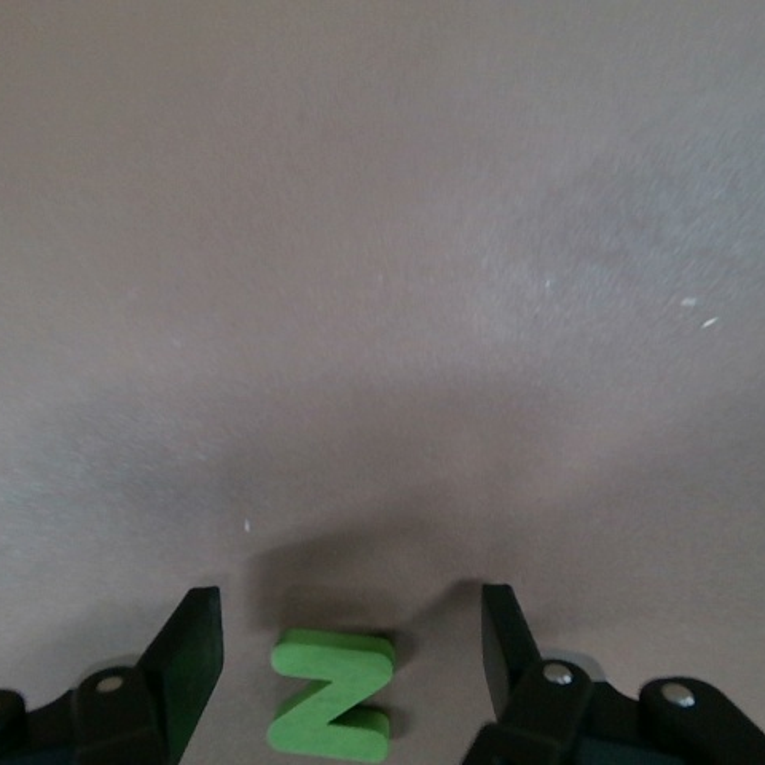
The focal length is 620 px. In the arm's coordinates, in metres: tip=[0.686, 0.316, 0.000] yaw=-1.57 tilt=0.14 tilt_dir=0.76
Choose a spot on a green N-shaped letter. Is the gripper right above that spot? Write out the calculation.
Green N-shaped letter: pixel (333, 713)
Where the gripper would land: (351, 606)
Error right in the image ≈ -0.004 m
Error up in the image ≈ -0.026 m
Image right, in the arm's axes = (cos(yaw), sin(yaw)) = (cos(-1.57), sin(-1.57)) = (0.001, -1.000)
Image up, in the arm's axes = (-sin(yaw), cos(yaw)) = (1.000, 0.001)
Move = error right × image right + error up × image up = -0.004 × (0.001, -1.000) + (-0.026) × (1.000, 0.001) = (-0.026, 0.004) m
Target = tip + move = (0.686, 0.316) + (-0.026, 0.004) = (0.660, 0.320) m
Distance to move = √((-0.026)² + 0.004²) = 0.026 m
Lined up (within 0.02 m)? 0.026 ≥ 0.02, so no
